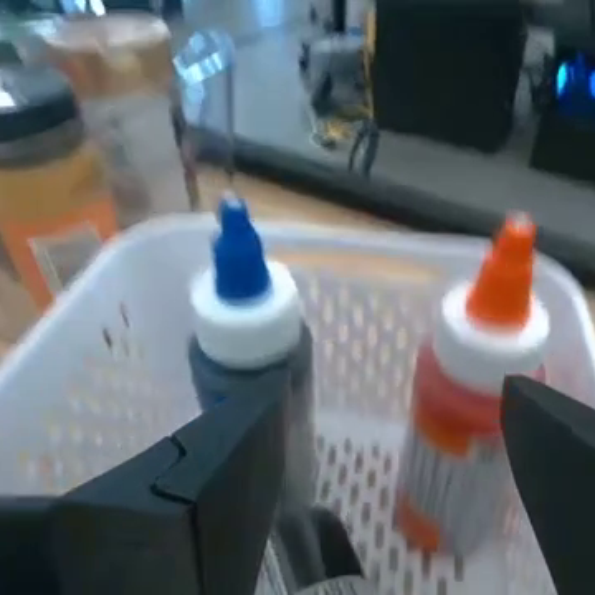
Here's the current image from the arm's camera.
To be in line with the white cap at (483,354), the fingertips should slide 2 centimetres right.
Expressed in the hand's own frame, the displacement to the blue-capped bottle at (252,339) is 4 centimetres left, 0 centimetres up and 2 centimetres forward.
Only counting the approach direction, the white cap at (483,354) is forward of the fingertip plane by 2 centimetres.
